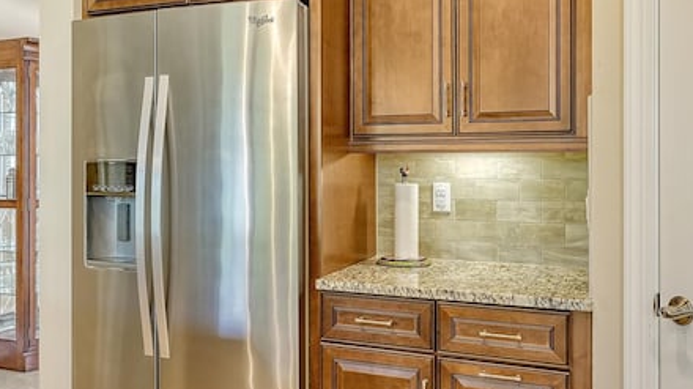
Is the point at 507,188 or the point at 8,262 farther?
the point at 8,262

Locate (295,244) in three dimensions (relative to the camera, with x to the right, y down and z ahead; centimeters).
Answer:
(-16, 16, 214)

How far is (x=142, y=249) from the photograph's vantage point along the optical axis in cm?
227

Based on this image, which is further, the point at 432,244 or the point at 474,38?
the point at 432,244

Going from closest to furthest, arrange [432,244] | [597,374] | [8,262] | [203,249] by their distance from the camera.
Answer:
1. [597,374]
2. [203,249]
3. [432,244]
4. [8,262]

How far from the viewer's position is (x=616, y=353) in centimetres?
186

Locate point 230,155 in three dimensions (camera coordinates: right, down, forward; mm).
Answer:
(-381, -130, 2183)

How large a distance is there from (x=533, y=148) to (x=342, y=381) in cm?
97

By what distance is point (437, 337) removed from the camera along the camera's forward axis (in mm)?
2057

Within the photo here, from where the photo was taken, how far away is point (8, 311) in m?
4.29

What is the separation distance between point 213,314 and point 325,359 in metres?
0.40

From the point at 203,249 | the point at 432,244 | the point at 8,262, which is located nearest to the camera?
the point at 203,249

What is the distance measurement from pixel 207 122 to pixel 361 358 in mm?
917

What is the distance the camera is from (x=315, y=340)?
219 cm

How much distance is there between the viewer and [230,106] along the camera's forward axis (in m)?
2.18

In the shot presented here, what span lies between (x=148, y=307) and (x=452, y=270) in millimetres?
1076

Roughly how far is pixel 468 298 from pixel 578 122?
2.16 feet

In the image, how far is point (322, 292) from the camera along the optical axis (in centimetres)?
219

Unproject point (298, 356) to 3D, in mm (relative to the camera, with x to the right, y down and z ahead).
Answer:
(-156, 522, 2168)

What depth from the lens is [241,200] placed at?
2180 mm

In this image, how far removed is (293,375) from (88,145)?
1.11 m

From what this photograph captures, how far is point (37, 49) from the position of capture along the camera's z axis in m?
4.05

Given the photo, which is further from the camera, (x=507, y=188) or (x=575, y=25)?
(x=507, y=188)
